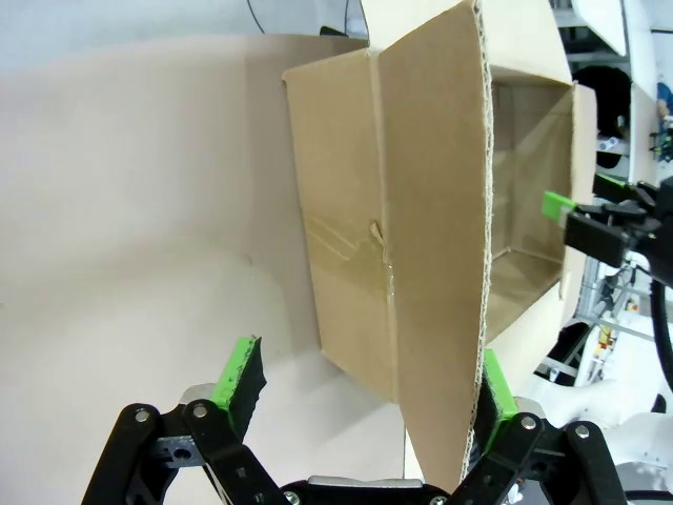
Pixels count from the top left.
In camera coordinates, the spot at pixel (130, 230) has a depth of 22.6 cm.
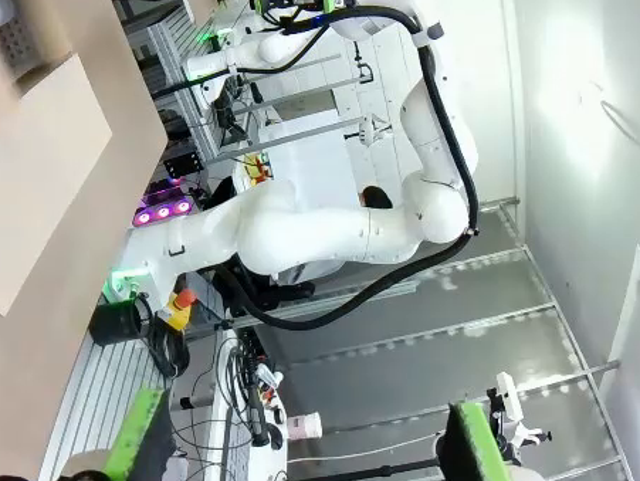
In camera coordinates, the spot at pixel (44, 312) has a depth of 59.7 cm.
